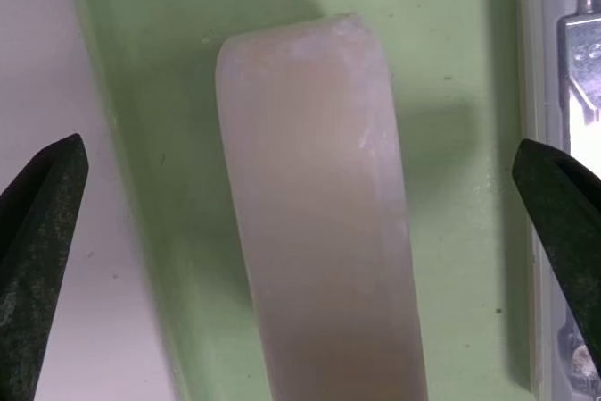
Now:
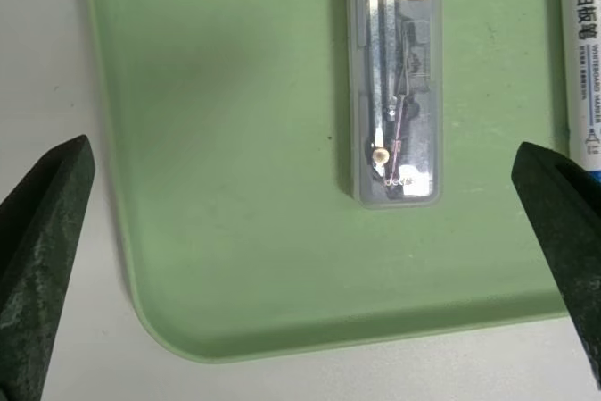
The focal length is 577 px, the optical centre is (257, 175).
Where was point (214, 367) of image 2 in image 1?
out of view
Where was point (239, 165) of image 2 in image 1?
hidden
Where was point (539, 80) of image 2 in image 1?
out of view
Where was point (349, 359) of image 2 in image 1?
out of view
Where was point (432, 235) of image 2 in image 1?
out of view
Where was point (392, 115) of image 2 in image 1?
out of view
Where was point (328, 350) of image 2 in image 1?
out of view
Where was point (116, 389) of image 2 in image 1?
out of view
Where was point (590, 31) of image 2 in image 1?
out of view
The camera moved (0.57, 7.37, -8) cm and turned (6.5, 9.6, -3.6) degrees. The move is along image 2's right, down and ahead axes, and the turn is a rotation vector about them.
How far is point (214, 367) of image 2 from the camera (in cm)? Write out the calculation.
In image 1: out of view, so can't triangulate
Depth ~ 25.1 cm
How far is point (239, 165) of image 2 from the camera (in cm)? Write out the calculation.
In image 1: hidden, so can't triangulate
Depth ~ 23.8 cm
